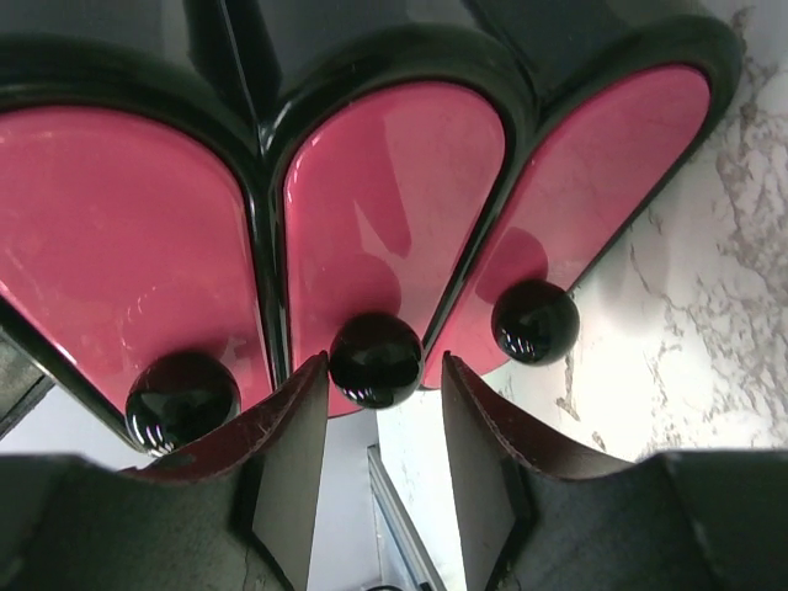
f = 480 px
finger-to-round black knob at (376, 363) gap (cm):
0.6
